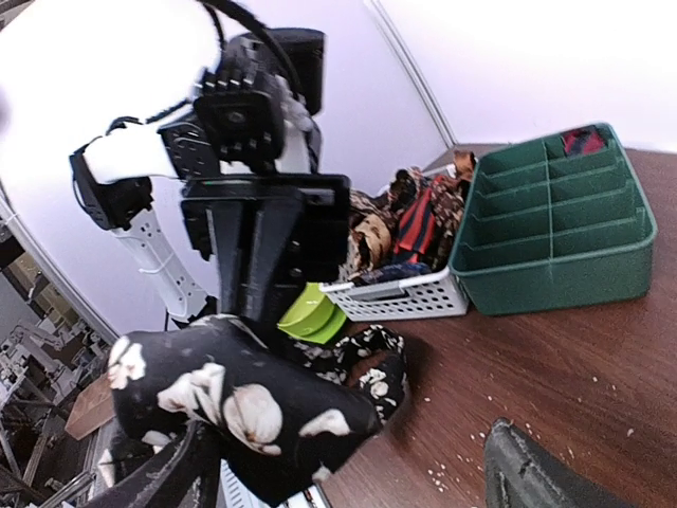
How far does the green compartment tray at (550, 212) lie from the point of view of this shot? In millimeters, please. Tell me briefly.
384 mm or so.

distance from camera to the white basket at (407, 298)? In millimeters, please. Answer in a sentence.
I'd say 454 mm.

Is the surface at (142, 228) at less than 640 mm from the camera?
Yes

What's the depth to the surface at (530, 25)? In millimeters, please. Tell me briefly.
About 517 mm from the camera.

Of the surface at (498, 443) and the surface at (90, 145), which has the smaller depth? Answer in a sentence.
The surface at (498, 443) is nearer the lens.

